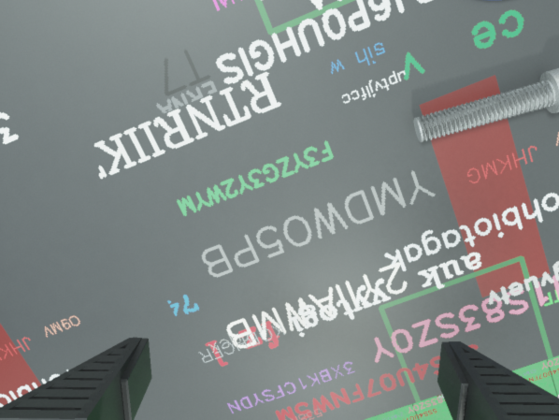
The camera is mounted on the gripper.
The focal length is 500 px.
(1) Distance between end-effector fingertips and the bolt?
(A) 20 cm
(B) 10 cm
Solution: A
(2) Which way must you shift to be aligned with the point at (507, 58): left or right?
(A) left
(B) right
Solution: B
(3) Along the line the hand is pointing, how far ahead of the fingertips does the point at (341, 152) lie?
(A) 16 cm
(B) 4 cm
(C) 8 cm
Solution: A
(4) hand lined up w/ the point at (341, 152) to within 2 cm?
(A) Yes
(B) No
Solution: B
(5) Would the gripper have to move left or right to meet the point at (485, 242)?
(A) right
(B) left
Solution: A
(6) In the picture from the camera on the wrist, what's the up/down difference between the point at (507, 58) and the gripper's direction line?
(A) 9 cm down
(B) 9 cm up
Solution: B
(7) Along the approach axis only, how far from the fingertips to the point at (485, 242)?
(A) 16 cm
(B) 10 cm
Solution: A
